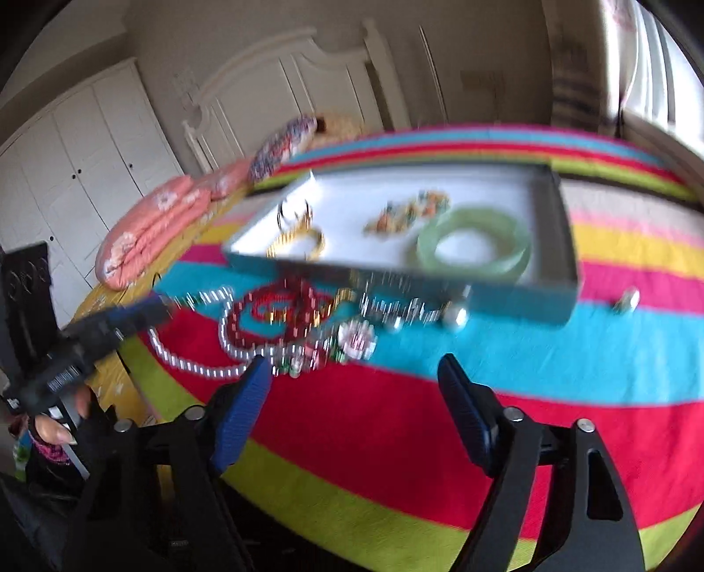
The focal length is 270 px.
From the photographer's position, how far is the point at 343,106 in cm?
103.8

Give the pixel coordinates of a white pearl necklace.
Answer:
(193, 368)

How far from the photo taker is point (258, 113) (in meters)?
1.204

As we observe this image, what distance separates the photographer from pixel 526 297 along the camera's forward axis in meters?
0.116

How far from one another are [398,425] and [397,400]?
0.014m

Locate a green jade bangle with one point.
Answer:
(472,246)

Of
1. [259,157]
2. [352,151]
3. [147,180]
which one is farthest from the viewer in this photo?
[147,180]

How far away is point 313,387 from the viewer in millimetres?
150

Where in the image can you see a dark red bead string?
[272,308]

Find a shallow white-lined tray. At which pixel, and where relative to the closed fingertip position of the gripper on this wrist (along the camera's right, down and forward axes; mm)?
(568, 246), offset (128, -64, -4)

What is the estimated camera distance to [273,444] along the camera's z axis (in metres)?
0.130

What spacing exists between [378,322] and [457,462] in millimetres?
96

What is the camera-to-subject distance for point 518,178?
214mm

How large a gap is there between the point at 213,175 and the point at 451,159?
1704mm

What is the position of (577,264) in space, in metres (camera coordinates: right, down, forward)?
(0.116, -0.014, 0.106)

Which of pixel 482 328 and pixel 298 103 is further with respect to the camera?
pixel 298 103

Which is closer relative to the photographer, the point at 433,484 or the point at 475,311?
the point at 433,484

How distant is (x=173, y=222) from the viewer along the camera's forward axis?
3.517 ft

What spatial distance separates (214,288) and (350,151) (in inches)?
14.49

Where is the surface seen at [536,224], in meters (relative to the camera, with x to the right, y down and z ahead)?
(0.147, -0.054, 0.179)

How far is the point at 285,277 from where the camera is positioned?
213 mm
